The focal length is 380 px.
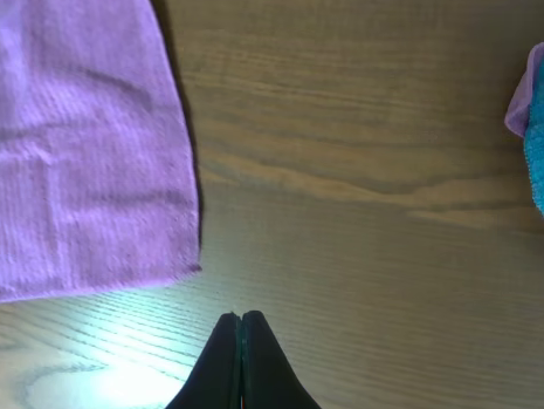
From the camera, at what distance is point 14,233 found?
1.079ft

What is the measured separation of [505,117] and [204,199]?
0.798ft

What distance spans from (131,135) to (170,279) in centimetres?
13.0

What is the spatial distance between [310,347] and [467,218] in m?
0.16

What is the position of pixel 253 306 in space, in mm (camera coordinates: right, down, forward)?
(-16, 85, 319)

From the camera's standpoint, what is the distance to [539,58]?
0.29 meters

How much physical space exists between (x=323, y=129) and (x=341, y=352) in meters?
0.18

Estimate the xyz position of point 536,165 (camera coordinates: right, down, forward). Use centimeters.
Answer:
(18.2, -2.7, 27.9)

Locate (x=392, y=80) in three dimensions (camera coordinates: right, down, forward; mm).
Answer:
(96, -100, 315)

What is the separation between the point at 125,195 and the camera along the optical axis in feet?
1.06

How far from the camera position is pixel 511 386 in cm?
30.9

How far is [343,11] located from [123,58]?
0.634 ft

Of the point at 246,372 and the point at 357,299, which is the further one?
the point at 357,299

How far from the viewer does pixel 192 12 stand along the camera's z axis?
324 millimetres

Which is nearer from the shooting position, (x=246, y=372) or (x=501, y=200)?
(x=246, y=372)

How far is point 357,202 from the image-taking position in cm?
31.6

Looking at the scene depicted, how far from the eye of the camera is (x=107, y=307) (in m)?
0.33

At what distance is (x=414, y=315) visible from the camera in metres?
0.31

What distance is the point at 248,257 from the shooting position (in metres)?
0.32

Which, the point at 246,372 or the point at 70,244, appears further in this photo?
the point at 70,244

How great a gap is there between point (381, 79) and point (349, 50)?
0.116ft
